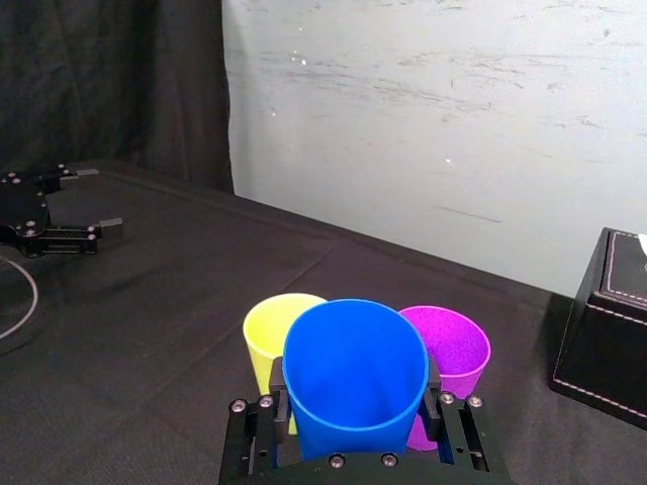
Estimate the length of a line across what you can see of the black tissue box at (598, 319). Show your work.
Physical span: about 14.0 cm
Endpoints: (598, 239), (598, 408)
Span in the image = 408 - 239 = 169 px
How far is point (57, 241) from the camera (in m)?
0.329
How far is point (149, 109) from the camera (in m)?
0.821
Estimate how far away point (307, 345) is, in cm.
17.6
